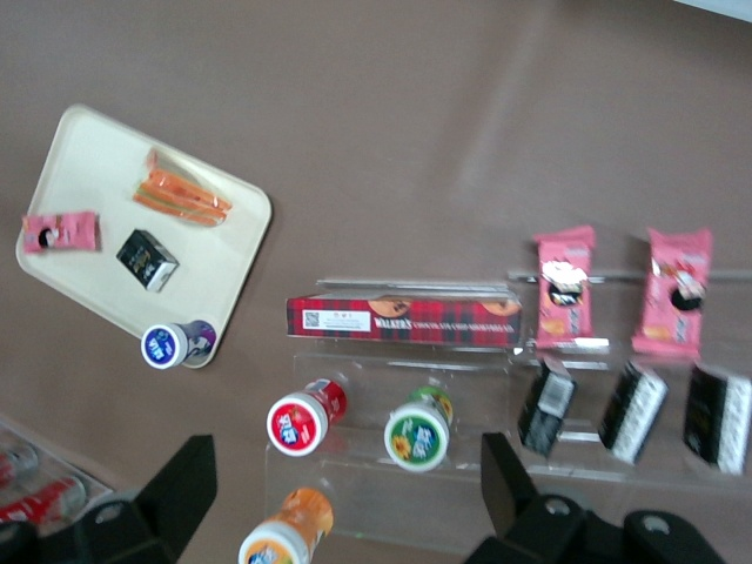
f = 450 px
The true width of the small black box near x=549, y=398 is 1.4 in.
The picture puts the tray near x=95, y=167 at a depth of 26.3 in.
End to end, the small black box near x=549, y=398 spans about 3.1 in.
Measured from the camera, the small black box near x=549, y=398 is 15.2 in away.
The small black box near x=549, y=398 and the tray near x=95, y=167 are 27.1 in apart.
